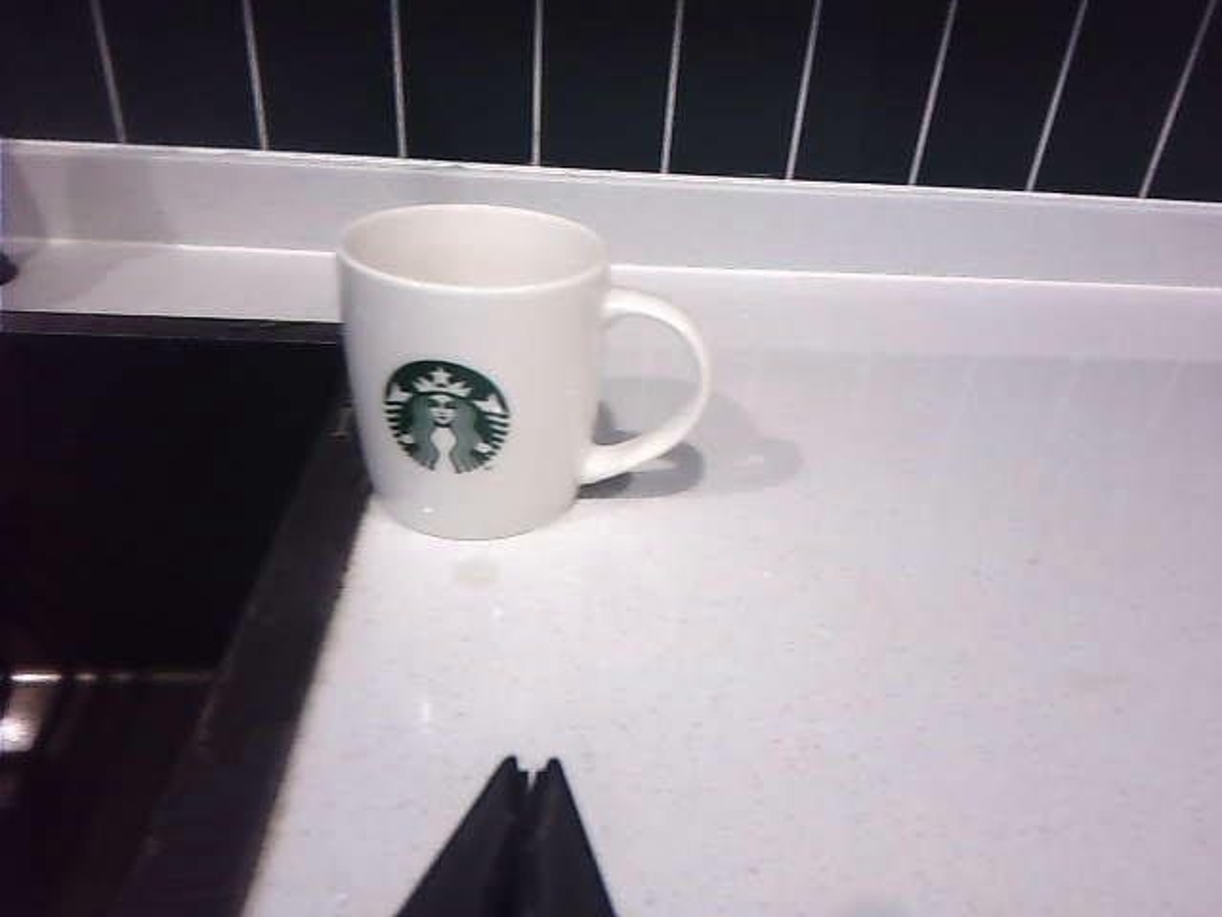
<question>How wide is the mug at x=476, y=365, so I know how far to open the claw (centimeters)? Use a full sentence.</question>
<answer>The width of the mug at x=476, y=365 is 11.3 centimeters.</answer>
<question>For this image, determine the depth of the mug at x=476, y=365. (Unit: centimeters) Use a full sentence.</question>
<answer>The distance between the lens and the mug at x=476, y=365 is 25.7 centimeters.</answer>
